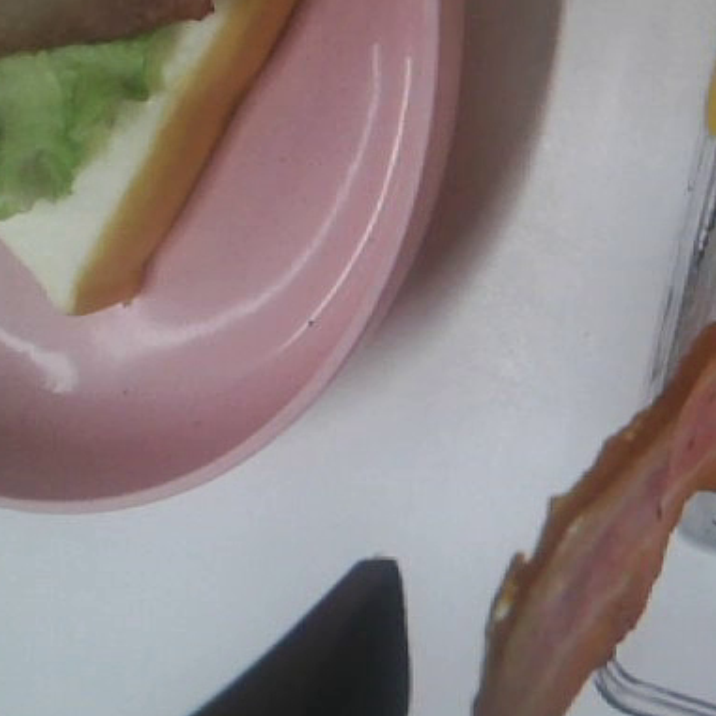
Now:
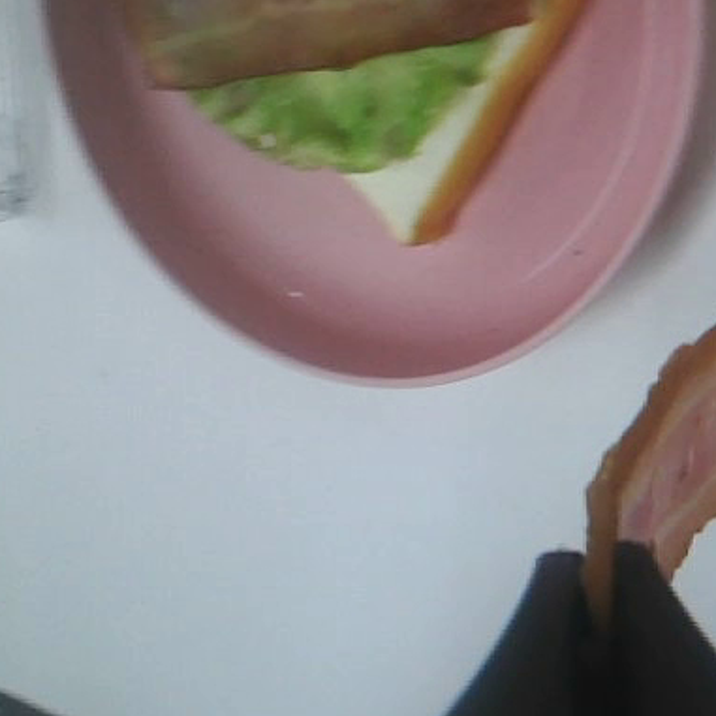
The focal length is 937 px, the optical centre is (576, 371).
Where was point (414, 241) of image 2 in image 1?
[78, 309]
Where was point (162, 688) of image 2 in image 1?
out of view
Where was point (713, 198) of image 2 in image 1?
[492, 252]
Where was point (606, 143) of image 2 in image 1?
[346, 179]
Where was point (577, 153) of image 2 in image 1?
[310, 189]
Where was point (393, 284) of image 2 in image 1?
[78, 355]
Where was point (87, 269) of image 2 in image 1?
out of view
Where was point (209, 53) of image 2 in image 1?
out of view
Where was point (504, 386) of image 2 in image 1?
[239, 485]
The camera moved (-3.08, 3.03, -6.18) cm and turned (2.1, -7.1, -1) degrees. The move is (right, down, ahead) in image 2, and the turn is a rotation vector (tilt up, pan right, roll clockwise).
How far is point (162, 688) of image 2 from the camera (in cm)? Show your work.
In image 1: out of view, so can't triangulate
Depth by eye ≈ 39.2 cm
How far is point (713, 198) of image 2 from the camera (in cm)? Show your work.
In image 1: (492, 252)
Lens distortion: small
Corrected for the turn = (492, 252) rotated by (-2.1, 7.1, 1) degrees = (610, 287)
Disparity in x = 610 - 713 = -103 px
Pixels from centre = 610 - 576 = 34 px
Depth = (focal length · move right - pixels from centre · move ahead) / disparity = (937 · (-3.08) - 34 · (-6.18)) / (-103) = (-2885.96 - (-210.12)) / (-103) = -2675.84 / (-103) = 26.0 cm
